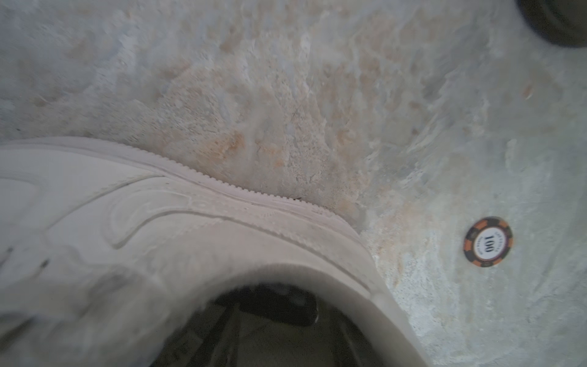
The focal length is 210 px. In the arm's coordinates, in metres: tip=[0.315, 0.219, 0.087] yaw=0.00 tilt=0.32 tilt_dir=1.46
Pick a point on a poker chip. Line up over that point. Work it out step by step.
Poker chip: pixel (488, 242)
Where the gripper would land: (282, 246)
Gap right in the image ~ 0.178 m
Gap up in the image ~ 0.002 m
Image right, in the arm's axes = (cos(yaw), sin(yaw)) = (cos(0.00), sin(0.00)) = (1.000, 0.000)
Image up, in the arm's axes = (-sin(yaw), cos(yaw)) = (0.000, 1.000)
Move = gap right * image right + gap up * image up = 0.178 * (1.000, 0.000) + 0.002 * (0.000, 1.000) = (0.178, 0.002) m
Goal = tip + move = (0.315, 0.219) + (0.178, 0.002) = (0.493, 0.221) m
Length of the move = sqrt(0.178**2 + 0.002**2) = 0.178 m
Lined up already (within 0.02 m)? 0.178 >= 0.02, so no
